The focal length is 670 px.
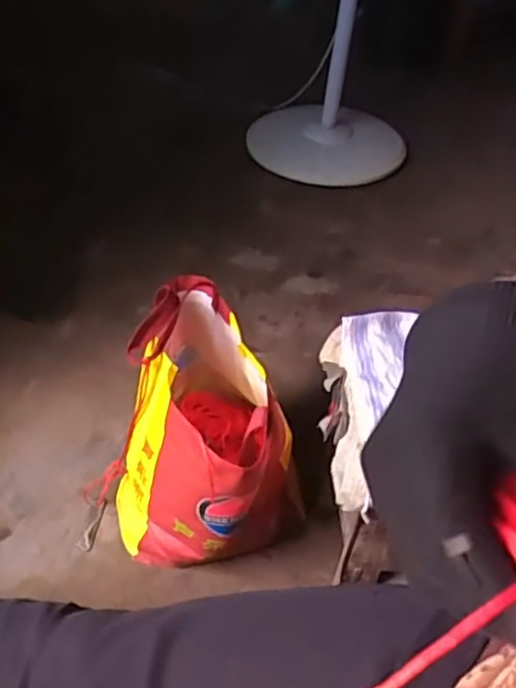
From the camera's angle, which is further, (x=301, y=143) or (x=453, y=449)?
(x=301, y=143)

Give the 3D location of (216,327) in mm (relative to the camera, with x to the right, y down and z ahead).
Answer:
(-55, -20, 877)

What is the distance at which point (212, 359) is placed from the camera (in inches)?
35.70

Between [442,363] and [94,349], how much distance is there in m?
0.967

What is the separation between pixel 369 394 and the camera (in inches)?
25.73

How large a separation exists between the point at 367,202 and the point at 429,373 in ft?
4.330

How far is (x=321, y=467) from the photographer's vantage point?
3.083ft

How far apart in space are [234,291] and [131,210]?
0.785 metres

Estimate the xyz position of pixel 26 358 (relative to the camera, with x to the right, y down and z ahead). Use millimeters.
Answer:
(-426, 26, 1216)

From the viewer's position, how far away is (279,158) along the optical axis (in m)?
1.562

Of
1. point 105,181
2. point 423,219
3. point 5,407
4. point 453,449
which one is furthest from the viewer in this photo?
point 105,181

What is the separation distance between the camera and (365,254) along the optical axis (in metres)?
1.334

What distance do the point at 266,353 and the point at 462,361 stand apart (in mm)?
899

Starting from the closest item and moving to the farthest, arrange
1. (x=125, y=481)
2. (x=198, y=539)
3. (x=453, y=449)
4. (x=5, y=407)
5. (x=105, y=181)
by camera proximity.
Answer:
1. (x=453, y=449)
2. (x=198, y=539)
3. (x=125, y=481)
4. (x=5, y=407)
5. (x=105, y=181)

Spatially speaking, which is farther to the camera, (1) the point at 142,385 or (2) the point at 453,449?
(1) the point at 142,385

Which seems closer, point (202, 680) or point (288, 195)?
point (202, 680)

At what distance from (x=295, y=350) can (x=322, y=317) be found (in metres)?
0.080

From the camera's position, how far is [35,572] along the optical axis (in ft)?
2.747

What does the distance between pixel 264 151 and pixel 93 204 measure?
1.962 feet

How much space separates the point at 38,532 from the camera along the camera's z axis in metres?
0.890

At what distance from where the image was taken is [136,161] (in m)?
1.901

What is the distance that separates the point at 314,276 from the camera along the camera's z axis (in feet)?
4.333

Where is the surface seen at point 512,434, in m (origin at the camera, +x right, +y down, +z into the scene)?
(0.090, 0.033, 0.244)
